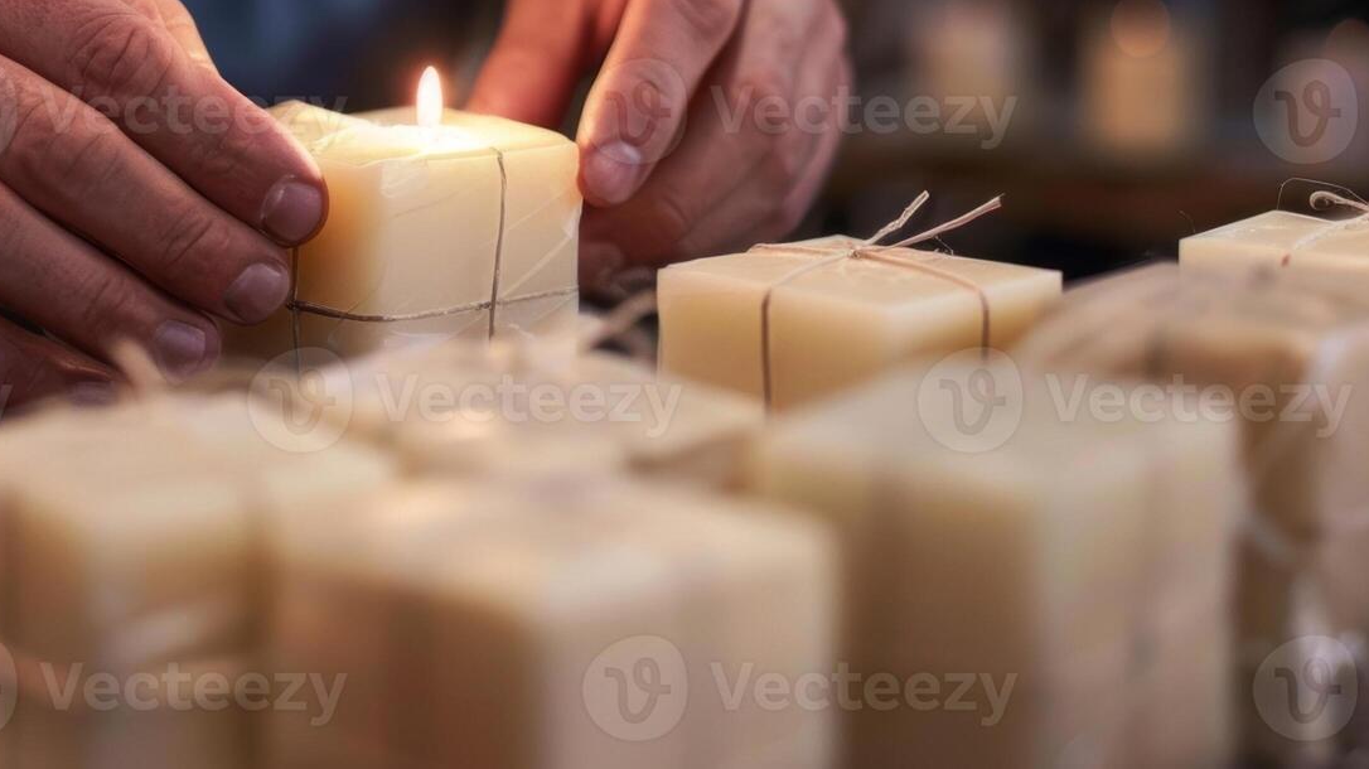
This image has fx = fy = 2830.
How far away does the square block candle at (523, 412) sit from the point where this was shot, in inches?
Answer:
About 17.6 in
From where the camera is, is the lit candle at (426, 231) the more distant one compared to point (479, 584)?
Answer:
Yes
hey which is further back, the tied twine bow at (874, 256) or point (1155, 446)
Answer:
The tied twine bow at (874, 256)
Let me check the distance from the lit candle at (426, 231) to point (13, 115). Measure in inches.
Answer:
About 3.3 in
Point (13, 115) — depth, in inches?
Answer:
About 21.4 in
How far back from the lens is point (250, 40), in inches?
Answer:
About 32.4 in
